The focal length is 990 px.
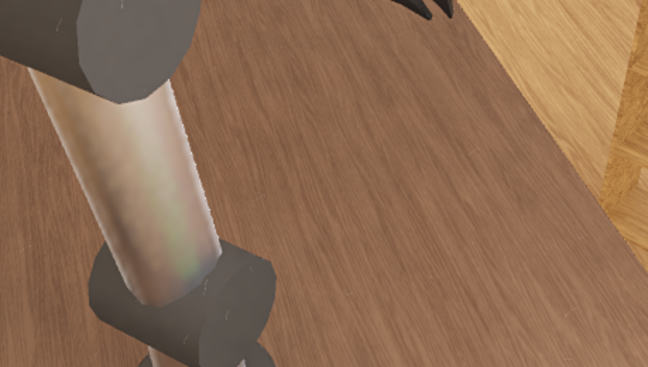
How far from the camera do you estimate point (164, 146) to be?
671 mm

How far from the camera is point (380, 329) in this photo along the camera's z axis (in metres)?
1.009

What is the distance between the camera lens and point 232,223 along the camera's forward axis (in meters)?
1.132

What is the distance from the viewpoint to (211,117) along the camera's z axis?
127.6 cm

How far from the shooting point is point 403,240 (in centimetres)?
110.1

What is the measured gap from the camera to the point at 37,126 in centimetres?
127.6

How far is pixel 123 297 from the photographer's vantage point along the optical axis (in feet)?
2.630
